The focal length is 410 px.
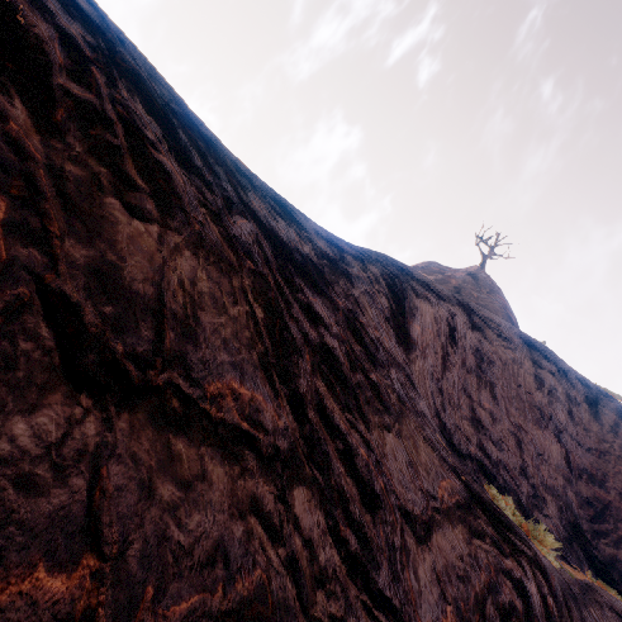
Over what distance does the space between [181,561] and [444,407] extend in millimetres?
8290

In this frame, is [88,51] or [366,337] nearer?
[88,51]

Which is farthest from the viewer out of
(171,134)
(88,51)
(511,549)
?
(511,549)

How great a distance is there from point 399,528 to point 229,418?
6.51 ft

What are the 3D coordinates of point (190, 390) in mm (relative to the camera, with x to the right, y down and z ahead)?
(-494, 325, 1622)

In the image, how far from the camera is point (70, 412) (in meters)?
1.09

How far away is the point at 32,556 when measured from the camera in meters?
0.86

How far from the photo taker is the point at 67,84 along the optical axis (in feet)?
5.75

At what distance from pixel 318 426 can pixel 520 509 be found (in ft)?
28.2

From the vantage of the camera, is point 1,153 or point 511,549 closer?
point 1,153

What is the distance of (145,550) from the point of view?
3.67 ft

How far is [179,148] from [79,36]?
76cm

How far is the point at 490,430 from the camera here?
1013 centimetres

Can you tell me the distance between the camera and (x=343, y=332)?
4.26 m

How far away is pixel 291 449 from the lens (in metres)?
2.23

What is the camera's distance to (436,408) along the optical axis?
26.9 feet

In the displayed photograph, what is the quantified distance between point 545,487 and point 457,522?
8425 mm

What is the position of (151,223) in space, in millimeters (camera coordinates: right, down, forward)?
(-769, -419, 1895)

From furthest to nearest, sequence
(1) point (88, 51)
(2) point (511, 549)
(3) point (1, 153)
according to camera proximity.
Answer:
(2) point (511, 549) → (1) point (88, 51) → (3) point (1, 153)

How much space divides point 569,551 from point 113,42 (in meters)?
12.4

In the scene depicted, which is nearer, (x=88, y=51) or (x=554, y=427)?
(x=88, y=51)

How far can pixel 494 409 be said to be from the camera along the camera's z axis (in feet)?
35.0

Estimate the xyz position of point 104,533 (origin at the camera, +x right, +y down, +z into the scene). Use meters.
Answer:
(-0.54, 0.58, 1.03)
